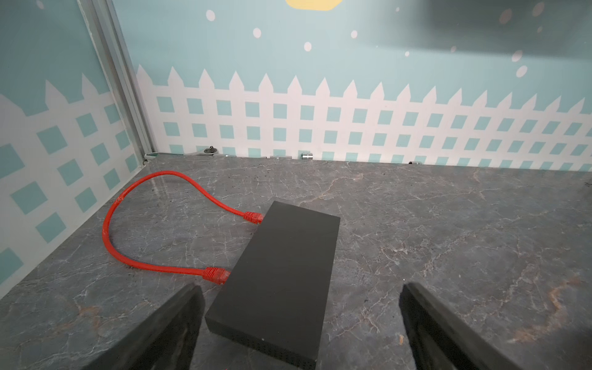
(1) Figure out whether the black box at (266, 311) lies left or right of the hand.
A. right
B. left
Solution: B.
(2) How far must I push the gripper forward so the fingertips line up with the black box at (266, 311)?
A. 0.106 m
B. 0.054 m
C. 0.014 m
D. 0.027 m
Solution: B.
